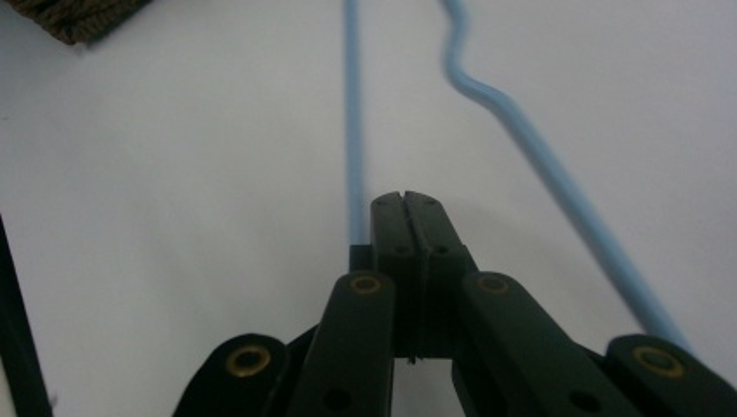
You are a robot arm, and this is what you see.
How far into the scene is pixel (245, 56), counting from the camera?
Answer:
Depth: 0.148 metres.
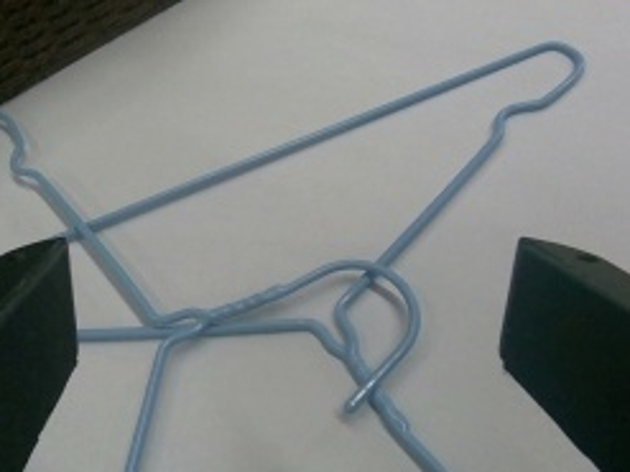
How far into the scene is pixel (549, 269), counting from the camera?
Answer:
Depth: 0.093 metres.
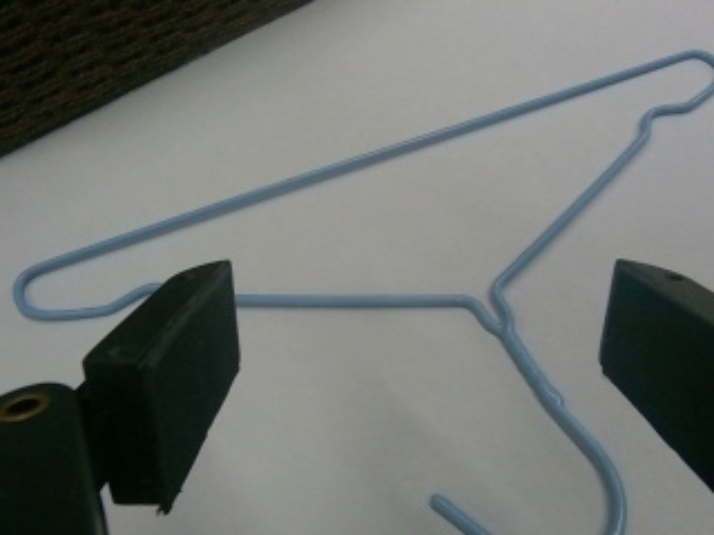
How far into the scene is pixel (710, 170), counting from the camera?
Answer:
Depth: 0.227 metres.
